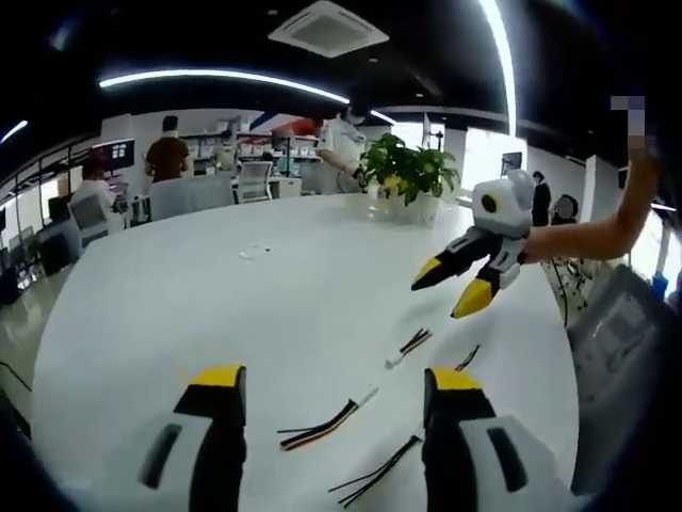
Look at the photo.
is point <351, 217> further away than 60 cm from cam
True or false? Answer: true
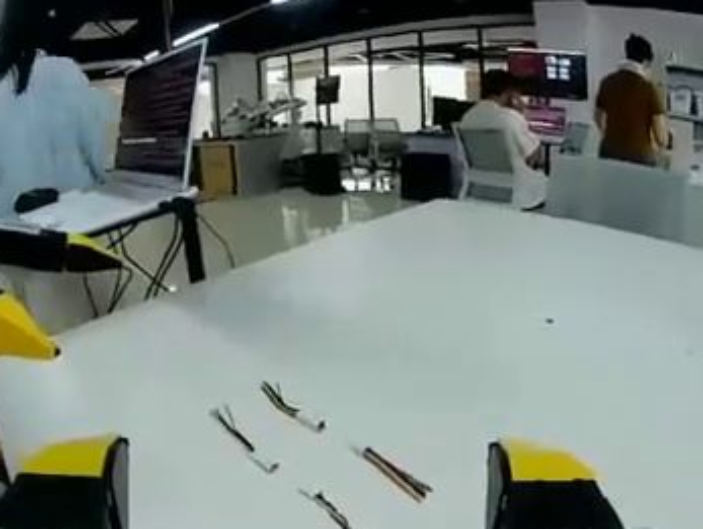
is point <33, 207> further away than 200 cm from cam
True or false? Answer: false
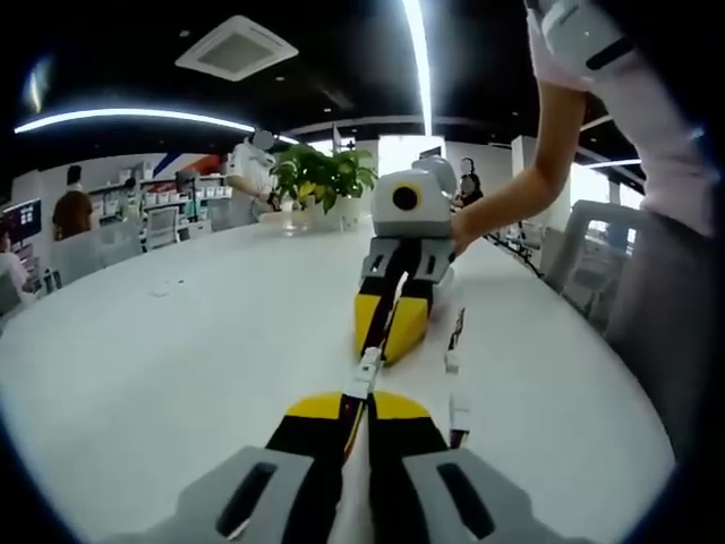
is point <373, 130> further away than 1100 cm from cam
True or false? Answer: false
